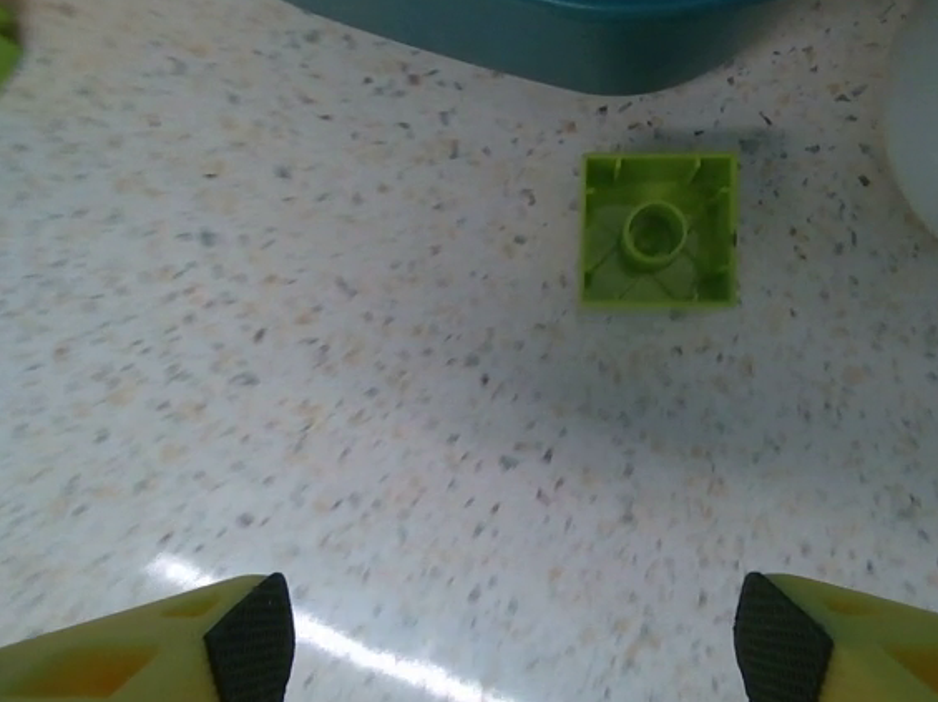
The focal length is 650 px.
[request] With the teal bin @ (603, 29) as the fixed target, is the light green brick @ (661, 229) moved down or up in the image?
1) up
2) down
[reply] 1
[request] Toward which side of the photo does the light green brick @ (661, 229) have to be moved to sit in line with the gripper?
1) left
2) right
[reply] 1
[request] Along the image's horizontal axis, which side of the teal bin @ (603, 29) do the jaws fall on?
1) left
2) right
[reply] 1
